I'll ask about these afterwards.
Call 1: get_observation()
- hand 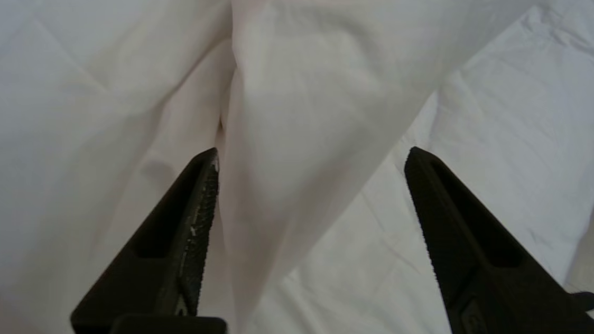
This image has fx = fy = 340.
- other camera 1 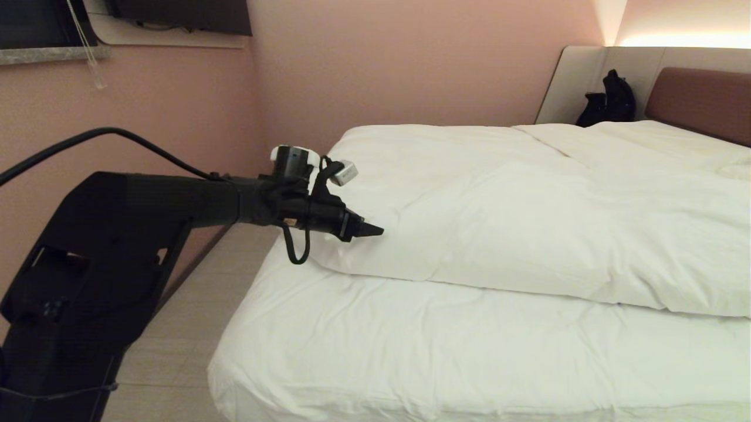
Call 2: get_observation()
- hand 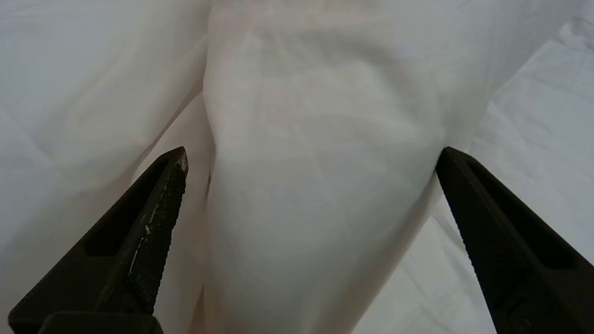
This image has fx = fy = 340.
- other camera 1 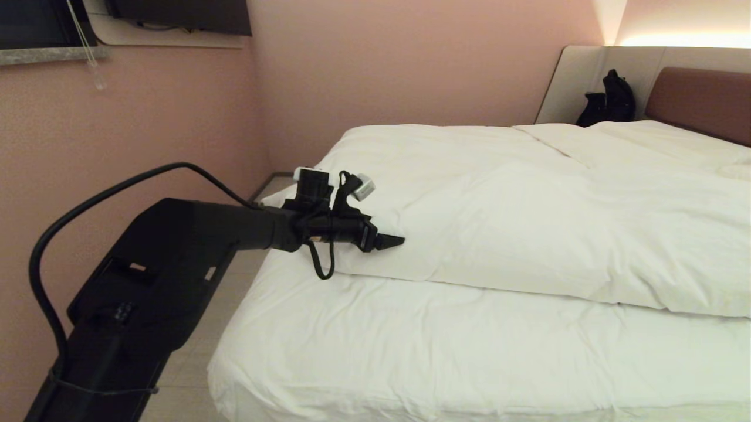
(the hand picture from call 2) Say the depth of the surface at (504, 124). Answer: About 0.303 m from the camera.
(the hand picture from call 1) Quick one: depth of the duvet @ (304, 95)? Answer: I'd estimate 0.131 m.
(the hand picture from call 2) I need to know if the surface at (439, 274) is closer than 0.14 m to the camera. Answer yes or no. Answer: No
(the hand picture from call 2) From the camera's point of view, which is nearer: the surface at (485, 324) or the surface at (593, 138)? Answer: That's the surface at (485, 324).
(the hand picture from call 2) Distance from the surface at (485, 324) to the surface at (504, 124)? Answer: Best guess: 0.172 m.
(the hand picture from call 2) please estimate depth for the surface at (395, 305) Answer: 0.218 m from the camera.
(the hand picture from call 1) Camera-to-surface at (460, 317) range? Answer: Estimated at 0.085 m.
